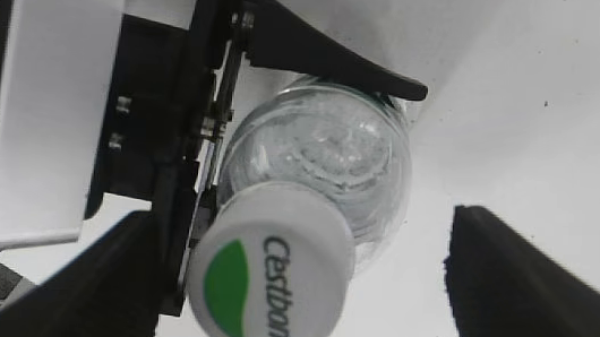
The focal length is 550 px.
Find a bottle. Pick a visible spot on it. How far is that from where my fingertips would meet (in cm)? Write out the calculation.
Where the fingertips would meet: pixel (306, 250), depth ≈ 12.1 cm
Bottle: pixel (313, 191), depth ≈ 12.0 cm
Ahead = object depth − fingertip depth = 12.0 − 12.1 = -0.1 cm
Right of the fingertips ≈ 0.1 cm
Down from the fingertips ≈ -1.3 cm
Total distance = √(ahead² + right² + down²) = √((-0.1)² + 0.1² + (-1.3)²) = 1.3 cm
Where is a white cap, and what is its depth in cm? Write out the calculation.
Location: (272, 267)
Edge pixels: (210, 229), (339, 315)
Apparent size = √((339 − 210)² + (315 − 229)²) = 155 px
Real size ≈ 2.9 cm
Depth = focal length × real size ÷ apparent size = 550 × 2.9 ÷ 155 = 10.3 cm
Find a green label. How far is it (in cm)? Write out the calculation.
Location: (226, 274)
Edge pixels: (226, 245), (226, 333)
Apparent size = 333 − 245 = 88 px
Real size ≈ 1.8 cm
Depth = focal length × real size ÷ apparent size = 550 × 1.8 ÷ 88 = 11.2 cm
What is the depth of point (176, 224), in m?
0.211
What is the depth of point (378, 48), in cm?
26.9
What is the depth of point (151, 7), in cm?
27.8
